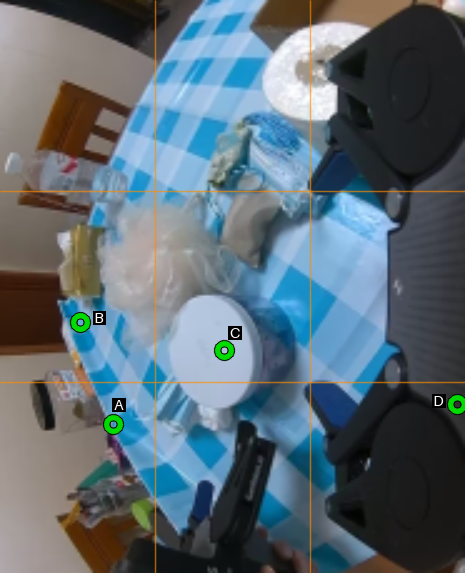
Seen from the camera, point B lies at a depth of 58.4 centimetres.
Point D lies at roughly 3.6 centimetres from the camera.
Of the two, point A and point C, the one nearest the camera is point C.
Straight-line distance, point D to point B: 66.9 centimetres.
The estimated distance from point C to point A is 32.8 centimetres.
